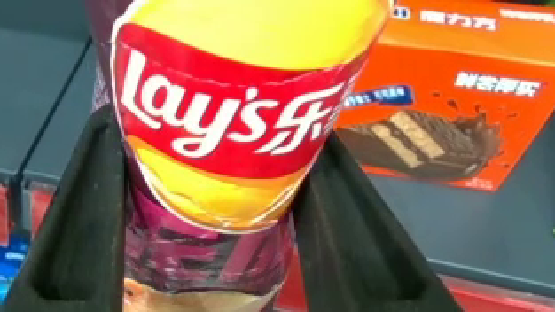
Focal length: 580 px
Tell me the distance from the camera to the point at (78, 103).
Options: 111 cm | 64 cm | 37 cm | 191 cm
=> 37 cm
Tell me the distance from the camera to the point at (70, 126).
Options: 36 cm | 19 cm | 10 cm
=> 36 cm
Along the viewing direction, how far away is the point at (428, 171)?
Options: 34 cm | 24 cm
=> 34 cm
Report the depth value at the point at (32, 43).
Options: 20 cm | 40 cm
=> 40 cm
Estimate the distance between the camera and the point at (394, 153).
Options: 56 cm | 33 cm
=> 33 cm
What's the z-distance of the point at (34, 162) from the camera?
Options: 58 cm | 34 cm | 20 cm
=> 34 cm
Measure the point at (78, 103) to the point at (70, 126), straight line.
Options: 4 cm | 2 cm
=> 2 cm
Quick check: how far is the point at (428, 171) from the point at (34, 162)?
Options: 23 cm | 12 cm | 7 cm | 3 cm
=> 23 cm
